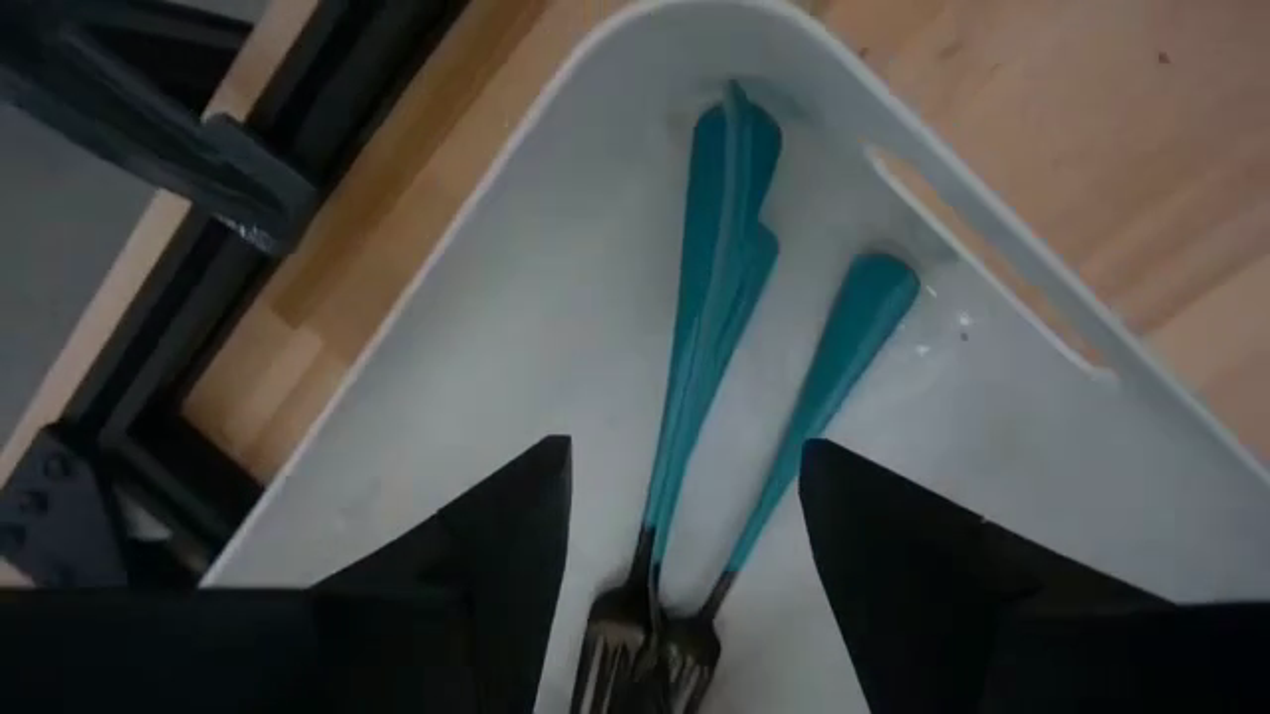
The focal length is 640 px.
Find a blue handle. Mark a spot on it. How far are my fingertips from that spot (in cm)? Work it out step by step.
Where the fingertips would meet: at (698, 475), depth ≈ 11.0 cm
Blue handle: at (880, 286), depth ≈ 16.1 cm
Ahead = object depth - fingertip depth = 16.1 - 11.0 = 5.1 cm
Right of the fingertips ≈ 5.0 cm
Down from the fingertips ≈ -3.8 cm
Total distance = √(ahead² + right² + down²) = √(5.1² + 5.0² + (-3.8)²) = 8.1 cm
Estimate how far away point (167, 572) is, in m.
0.22
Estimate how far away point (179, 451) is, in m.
0.21
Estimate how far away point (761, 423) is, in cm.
18.1
